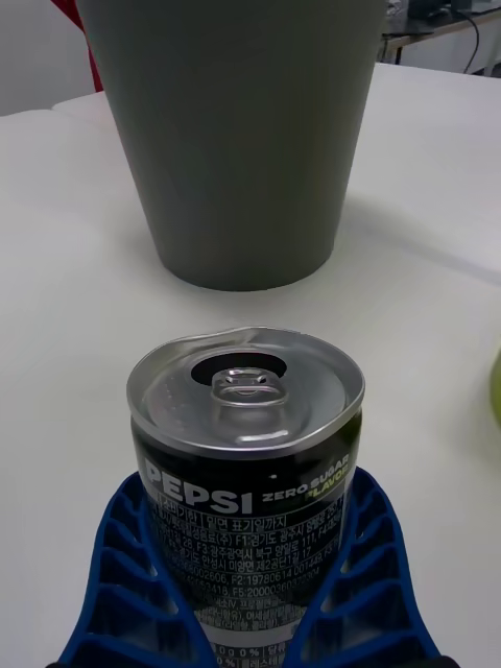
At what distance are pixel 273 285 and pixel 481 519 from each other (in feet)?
0.646

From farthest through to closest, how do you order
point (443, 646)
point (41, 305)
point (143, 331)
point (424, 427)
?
point (41, 305), point (143, 331), point (424, 427), point (443, 646)

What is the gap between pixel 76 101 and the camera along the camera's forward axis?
0.730 m

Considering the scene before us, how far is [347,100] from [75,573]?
27.7cm

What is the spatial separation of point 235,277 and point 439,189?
0.265 m

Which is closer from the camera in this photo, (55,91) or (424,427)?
(424,427)

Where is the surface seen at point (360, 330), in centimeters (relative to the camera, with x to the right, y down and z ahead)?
(7.7, -0.5, 27.6)

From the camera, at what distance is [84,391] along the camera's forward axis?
0.241m

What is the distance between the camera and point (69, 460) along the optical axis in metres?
0.206

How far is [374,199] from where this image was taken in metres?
0.414

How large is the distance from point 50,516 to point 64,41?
4.195 ft

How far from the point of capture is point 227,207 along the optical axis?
263 mm

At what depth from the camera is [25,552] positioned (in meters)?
0.172

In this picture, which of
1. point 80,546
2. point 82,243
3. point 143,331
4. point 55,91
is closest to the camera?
point 80,546

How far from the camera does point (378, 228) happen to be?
1.223 feet

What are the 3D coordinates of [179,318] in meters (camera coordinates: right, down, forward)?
(-0.047, -0.013, 0.291)

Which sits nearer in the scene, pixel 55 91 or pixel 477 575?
pixel 477 575

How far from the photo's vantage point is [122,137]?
0.886 feet

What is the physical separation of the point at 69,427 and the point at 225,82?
19.9 cm

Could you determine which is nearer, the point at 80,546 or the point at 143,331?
the point at 80,546

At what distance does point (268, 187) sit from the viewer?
0.829 ft

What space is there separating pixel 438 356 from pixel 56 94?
1.285 metres

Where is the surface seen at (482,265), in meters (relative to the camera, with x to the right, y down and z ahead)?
(0.188, -0.057, 0.324)
